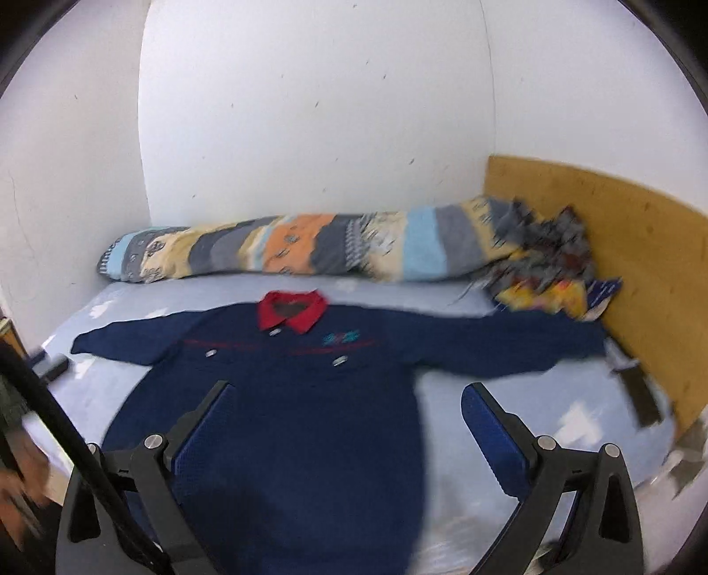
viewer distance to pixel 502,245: 680 millimeters
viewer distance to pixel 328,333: 597 millimeters
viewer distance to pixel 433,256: 781 millimeters
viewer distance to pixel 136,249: 908 millimeters
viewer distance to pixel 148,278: 912 millimeters
